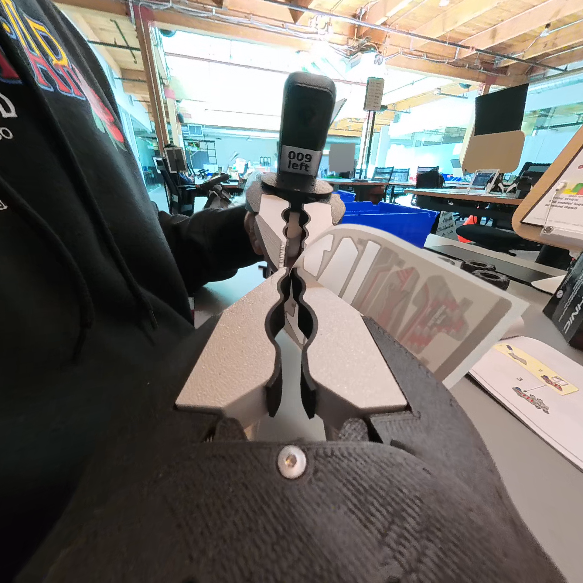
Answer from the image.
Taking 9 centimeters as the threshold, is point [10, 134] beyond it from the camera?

Yep.

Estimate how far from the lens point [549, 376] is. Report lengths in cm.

~24 centimeters.

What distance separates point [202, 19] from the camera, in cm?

~389 centimeters.

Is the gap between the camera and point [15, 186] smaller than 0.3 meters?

Yep.

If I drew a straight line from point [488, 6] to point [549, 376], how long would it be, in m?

~6.27 meters.

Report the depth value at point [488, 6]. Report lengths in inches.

~147 inches.

